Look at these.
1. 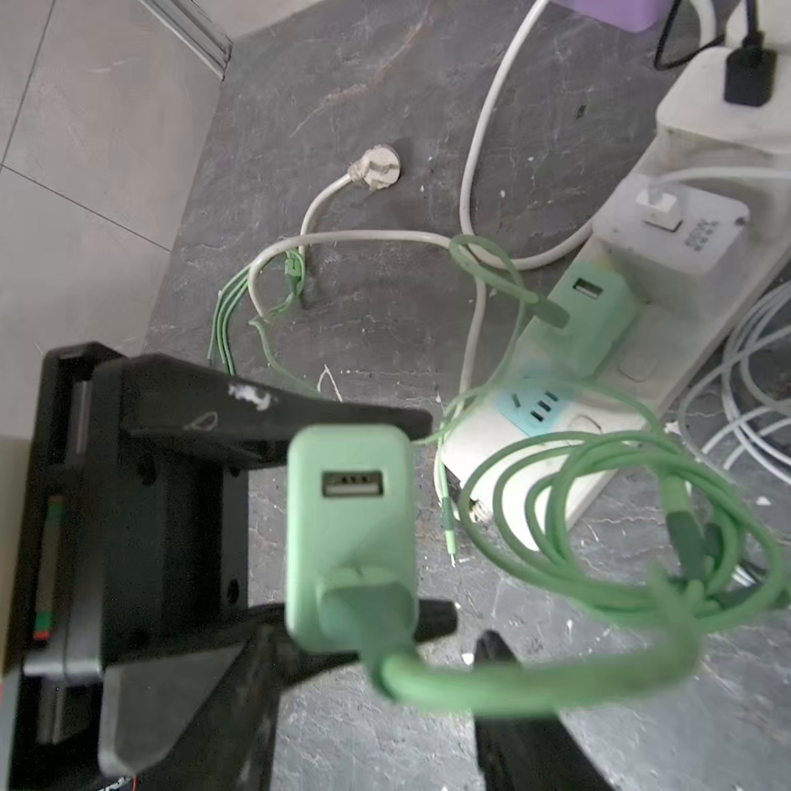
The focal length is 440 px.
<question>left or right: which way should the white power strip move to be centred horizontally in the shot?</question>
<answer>Left</answer>
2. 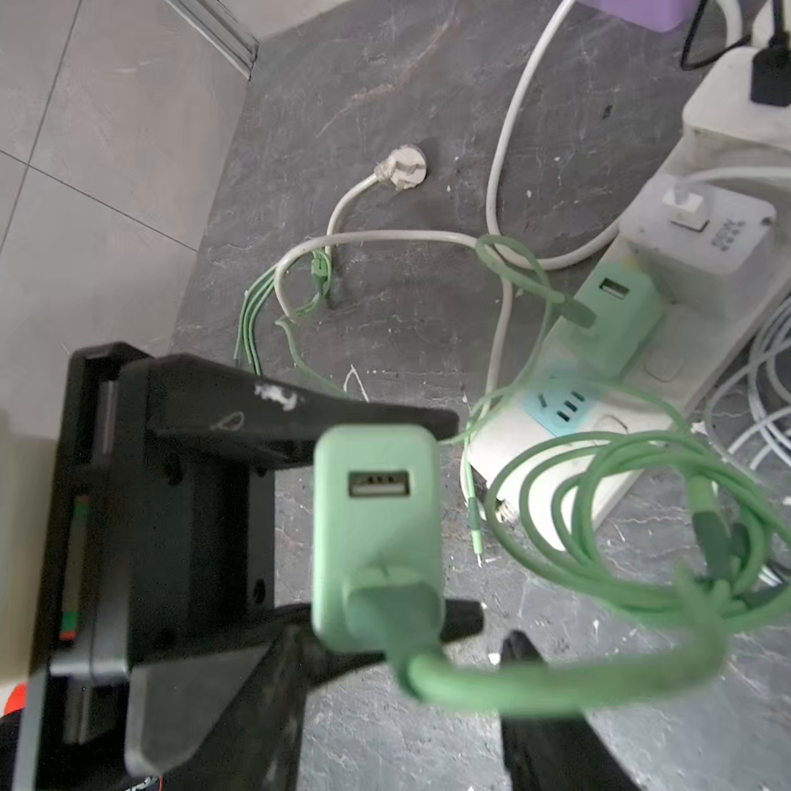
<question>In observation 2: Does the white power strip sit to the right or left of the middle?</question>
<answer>Right</answer>
